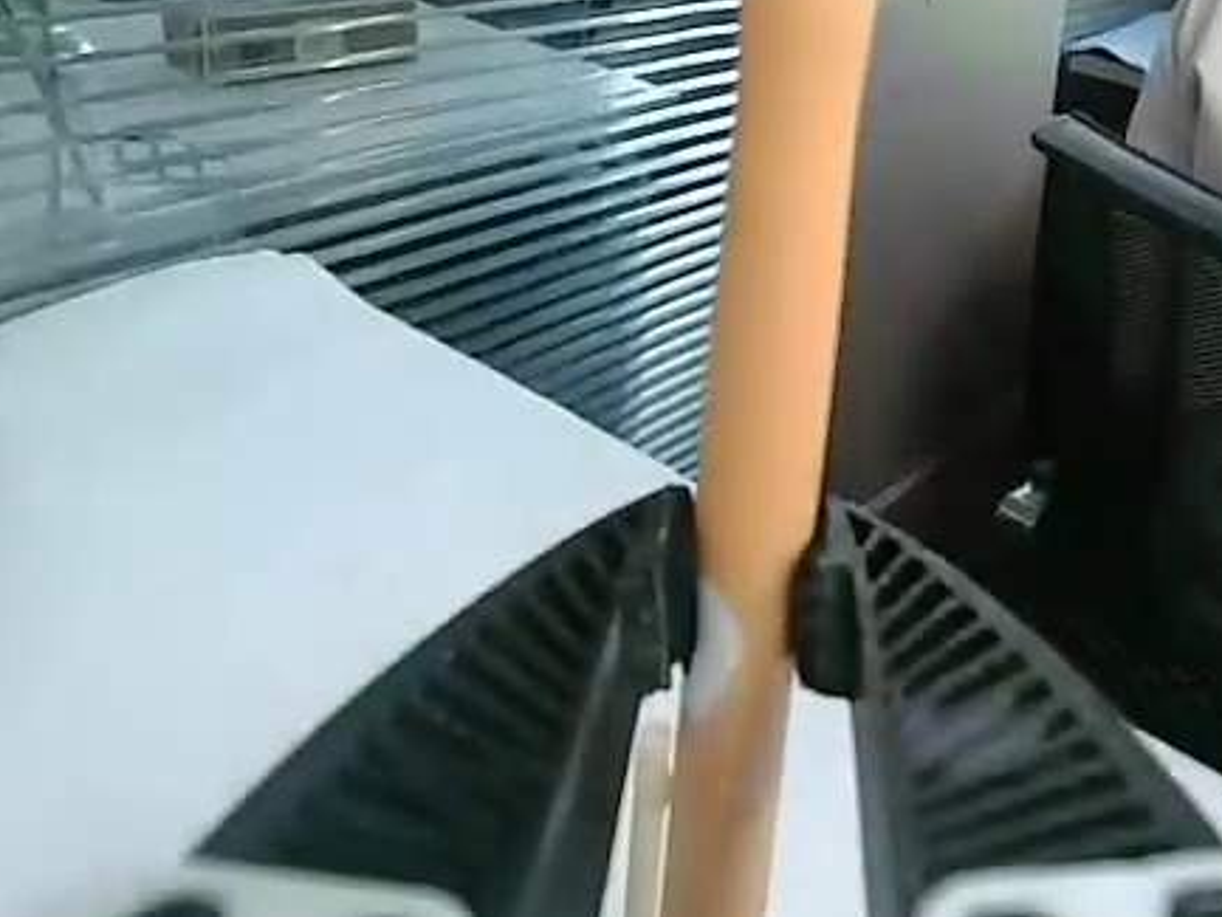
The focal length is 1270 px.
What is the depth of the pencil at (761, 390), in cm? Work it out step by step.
Actual span ~ 1.3 cm
Edges: (705, 385), (832, 397)
Span in the image = sqrt((832 - 705)**2 + (397 - 385)**2) = 128 px
Distance = focal length * actual span / span in the image = 1270 * 1.3 / 128 = 12.9 cm
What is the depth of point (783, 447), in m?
0.13
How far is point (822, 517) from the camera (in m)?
0.14
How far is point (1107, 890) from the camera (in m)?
0.08
